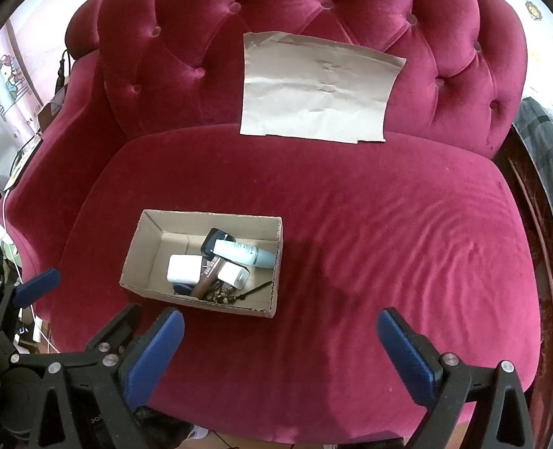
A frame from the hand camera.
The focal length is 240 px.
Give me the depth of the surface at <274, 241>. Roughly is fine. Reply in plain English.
From where the picture was taken, the surface at <274, 241> is about 0.35 m away.
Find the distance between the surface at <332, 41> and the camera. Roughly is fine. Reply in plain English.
The z-distance from the camera to the surface at <332, 41> is 0.32 m.
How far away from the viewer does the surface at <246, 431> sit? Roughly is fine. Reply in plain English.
The surface at <246, 431> has a depth from the camera of 0.22 m.
